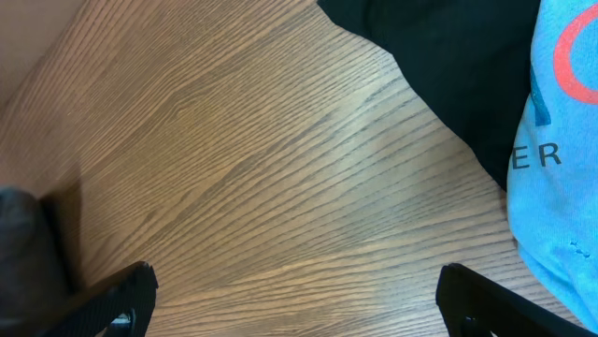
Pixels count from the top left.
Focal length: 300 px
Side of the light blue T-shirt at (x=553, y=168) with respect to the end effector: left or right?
right

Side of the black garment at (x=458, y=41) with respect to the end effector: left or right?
right

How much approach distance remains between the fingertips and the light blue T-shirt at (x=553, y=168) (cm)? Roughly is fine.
approximately 10 cm

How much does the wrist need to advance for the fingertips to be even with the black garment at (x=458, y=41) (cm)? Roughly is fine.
approximately 15 cm

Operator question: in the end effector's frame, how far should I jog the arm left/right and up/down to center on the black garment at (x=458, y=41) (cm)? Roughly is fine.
11 cm to the right, then 6 cm up

